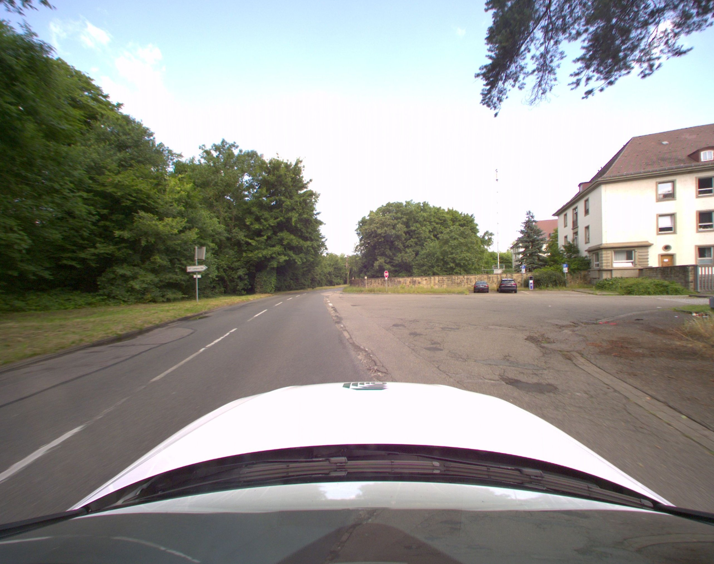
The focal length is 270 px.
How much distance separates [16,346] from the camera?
6.38 m

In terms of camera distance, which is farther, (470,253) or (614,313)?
(470,253)

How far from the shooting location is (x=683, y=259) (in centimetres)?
2733

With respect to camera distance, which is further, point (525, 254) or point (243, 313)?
point (525, 254)

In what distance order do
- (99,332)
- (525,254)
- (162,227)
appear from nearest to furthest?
(99,332)
(162,227)
(525,254)

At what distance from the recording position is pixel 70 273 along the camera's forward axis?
21.6 metres

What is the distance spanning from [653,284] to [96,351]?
36.3 metres

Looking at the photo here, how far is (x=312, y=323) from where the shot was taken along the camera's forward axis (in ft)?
31.6

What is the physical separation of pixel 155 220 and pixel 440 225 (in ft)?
186

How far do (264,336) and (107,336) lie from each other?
15.9 ft

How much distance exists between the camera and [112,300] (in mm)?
19995

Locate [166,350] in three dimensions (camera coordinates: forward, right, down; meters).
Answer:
(6.36, -4.42, 1.56)

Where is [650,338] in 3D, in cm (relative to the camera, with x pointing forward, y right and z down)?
(668, 742, 141)

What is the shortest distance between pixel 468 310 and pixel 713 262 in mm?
33375

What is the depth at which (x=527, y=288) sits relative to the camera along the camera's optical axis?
1291 inches

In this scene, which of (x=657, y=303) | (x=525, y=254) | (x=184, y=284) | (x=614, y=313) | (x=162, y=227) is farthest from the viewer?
(x=525, y=254)

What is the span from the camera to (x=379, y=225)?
5651 cm

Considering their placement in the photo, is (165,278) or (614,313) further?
(165,278)

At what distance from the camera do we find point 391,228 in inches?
2210

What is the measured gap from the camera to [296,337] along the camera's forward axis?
7.25 metres

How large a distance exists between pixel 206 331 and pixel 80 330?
12.4ft

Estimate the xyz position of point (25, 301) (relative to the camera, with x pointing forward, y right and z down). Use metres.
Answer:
(16.60, -19.98, 1.17)

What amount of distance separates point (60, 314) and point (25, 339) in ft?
36.8
